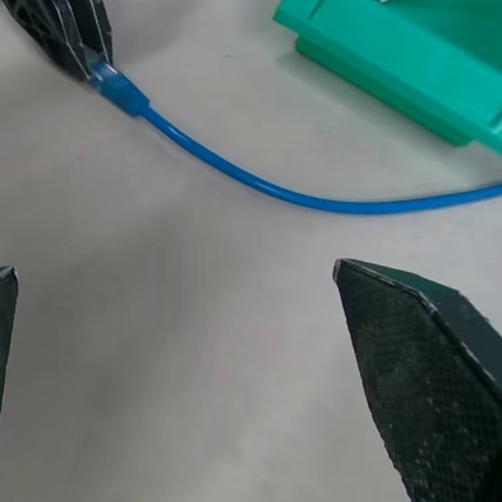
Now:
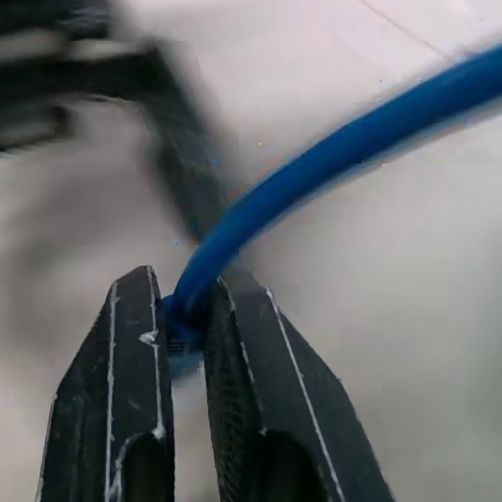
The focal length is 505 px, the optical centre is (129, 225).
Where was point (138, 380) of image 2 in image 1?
on the gripper
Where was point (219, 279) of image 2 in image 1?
on the gripper
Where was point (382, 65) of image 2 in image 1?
out of view
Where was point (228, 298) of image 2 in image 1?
on the gripper
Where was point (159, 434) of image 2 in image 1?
on the gripper
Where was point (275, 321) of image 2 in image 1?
on the gripper
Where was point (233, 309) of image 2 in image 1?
on the gripper
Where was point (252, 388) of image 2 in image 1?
on the gripper
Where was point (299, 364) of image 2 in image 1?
on the gripper
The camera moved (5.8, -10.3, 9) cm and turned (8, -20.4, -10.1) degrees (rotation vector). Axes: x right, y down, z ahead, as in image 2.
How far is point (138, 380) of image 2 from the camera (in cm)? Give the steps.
In image 1: it moves with the camera, so can't triangulate
Depth ≈ 6.5 cm
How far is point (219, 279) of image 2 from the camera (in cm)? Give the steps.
In image 1: it moves with the camera, so can't triangulate
Depth ≈ 8.2 cm
